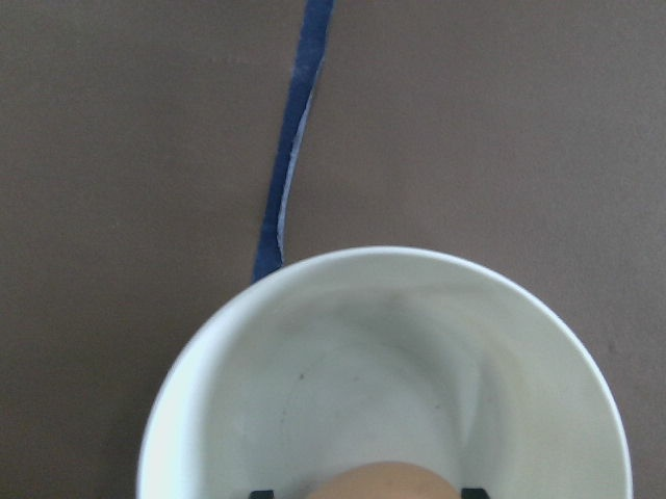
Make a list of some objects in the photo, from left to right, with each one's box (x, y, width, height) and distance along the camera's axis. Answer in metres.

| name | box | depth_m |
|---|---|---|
| white bowl | [137, 247, 495, 252] | 0.163 |
| blue ribbon | [253, 0, 82, 282] | 0.172 |

